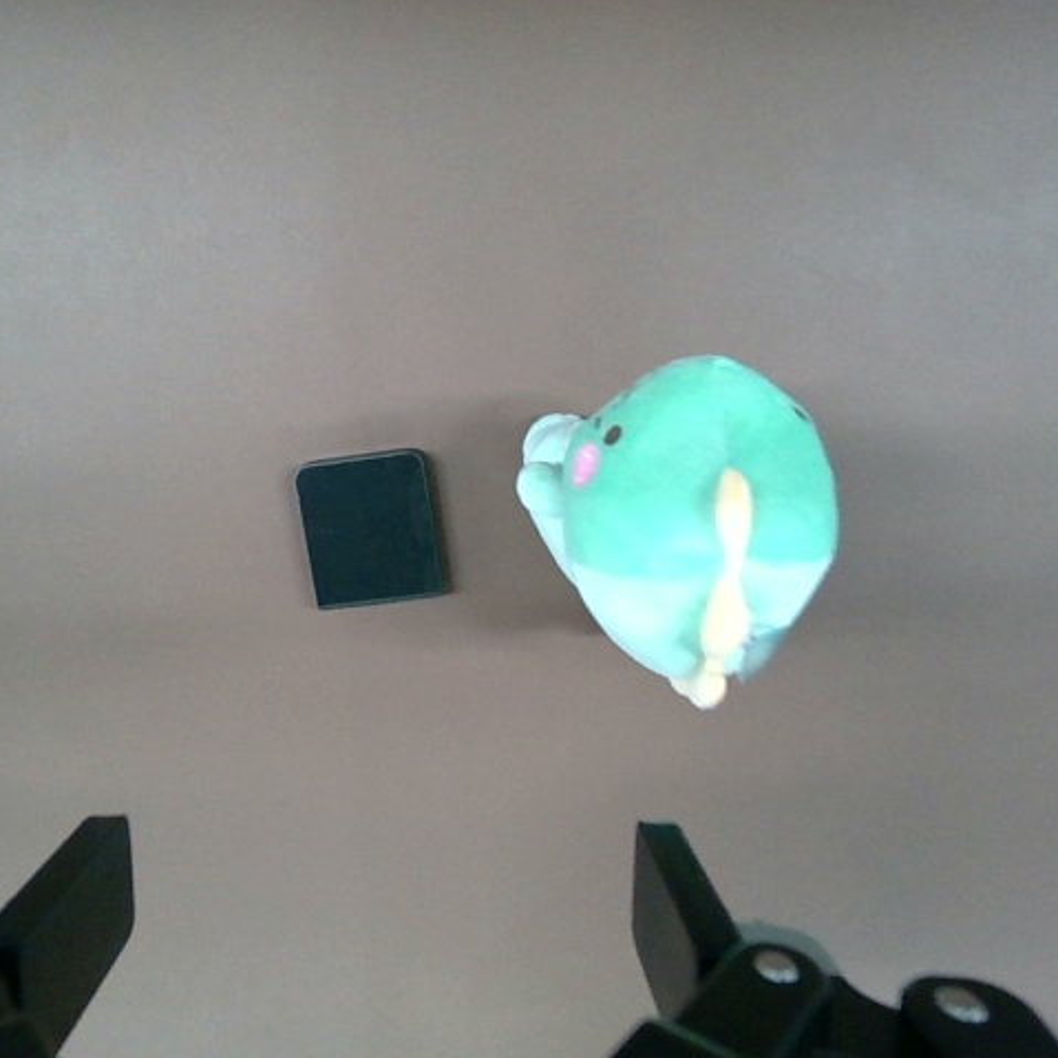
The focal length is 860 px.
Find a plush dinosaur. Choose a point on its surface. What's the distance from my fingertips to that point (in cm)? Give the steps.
Where the fingertips would meet: pixel (391, 842), depth ≈ 16.4 cm
Plush dinosaur: pixel (685, 506), depth ≈ 29.8 cm
Ahead = object depth - fingertip depth = 29.8 - 16.4 = 13.4 cm
Right of the fingertips ≈ 9.4 cm
Down from the fingertips ≈ -6.8 cm
Total distance = √(ahead² + right² + down²) = √(13.4² + 9.4² + (-6.8)²) = 17.7 cm
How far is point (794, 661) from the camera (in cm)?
49.0
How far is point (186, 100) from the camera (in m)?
0.436
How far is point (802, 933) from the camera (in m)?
0.528
